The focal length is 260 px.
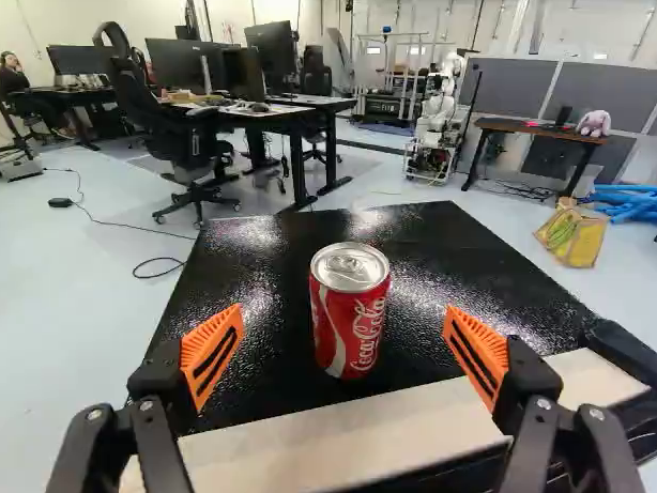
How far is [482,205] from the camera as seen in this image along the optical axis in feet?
7.790

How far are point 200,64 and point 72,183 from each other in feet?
6.311

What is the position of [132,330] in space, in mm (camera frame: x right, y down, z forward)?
(-912, 394, 1217)

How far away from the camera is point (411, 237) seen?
0.397 metres

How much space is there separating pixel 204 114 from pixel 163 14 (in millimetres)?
4417

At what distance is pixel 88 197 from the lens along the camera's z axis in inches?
98.24

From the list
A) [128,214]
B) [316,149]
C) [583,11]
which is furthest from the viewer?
[583,11]

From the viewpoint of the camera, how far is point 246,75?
1.900 meters

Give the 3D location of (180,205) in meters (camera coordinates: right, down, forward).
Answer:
(-1.191, -0.326, 2.142)

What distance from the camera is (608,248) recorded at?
178.3cm

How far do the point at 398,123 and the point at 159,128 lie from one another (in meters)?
4.613

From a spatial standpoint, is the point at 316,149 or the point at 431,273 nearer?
the point at 431,273

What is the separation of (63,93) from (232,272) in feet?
16.310

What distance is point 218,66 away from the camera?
2.221m

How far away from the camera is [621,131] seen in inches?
86.91

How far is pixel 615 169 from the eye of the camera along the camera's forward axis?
2.338 metres

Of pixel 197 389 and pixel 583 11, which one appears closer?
pixel 197 389

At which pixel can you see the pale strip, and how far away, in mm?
(344, 431), 180 mm
